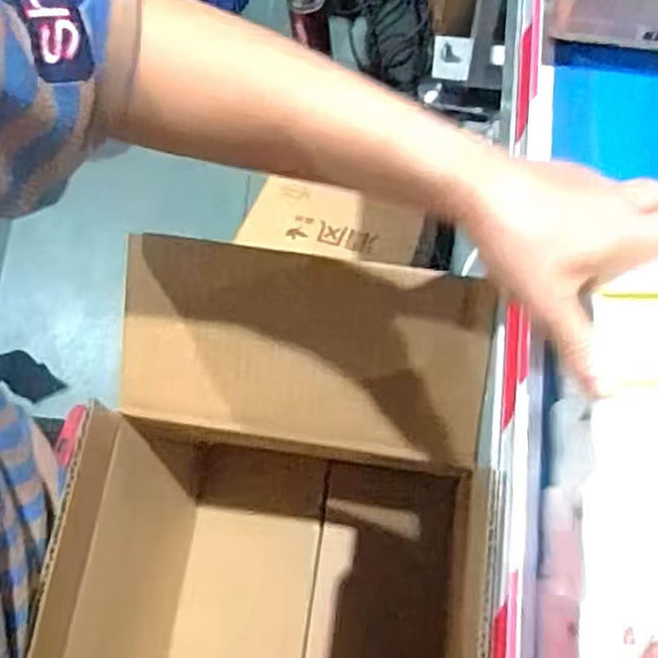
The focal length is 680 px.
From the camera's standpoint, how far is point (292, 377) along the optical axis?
1.615 ft

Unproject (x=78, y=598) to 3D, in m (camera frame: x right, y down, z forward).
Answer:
(-0.167, 0.179, 0.510)

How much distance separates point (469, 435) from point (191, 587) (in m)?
0.420

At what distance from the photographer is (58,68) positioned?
27.4cm

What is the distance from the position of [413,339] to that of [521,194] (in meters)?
0.183

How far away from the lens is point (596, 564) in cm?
32.1

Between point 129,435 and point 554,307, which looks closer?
point 554,307

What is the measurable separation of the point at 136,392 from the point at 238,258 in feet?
0.413

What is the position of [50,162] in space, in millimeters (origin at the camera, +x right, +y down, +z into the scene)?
(-121, -74, 306)

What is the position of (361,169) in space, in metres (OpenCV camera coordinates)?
(0.015, -0.072, 0.301)

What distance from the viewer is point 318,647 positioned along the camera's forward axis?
27.55 inches

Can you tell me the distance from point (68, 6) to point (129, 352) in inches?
10.73

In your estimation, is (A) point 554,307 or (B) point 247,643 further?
(B) point 247,643

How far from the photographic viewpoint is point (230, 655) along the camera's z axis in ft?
2.391

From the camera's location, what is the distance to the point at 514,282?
1.013 feet

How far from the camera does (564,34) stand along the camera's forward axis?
45.4 cm

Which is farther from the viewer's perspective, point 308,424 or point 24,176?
point 308,424

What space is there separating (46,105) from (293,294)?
0.744ft

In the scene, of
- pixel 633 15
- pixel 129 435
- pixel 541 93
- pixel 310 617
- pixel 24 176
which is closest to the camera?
pixel 24 176

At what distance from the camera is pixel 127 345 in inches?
19.88

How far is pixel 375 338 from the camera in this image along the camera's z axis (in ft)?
1.547

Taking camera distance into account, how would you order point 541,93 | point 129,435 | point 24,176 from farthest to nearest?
point 129,435, point 541,93, point 24,176

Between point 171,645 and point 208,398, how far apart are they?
348 millimetres
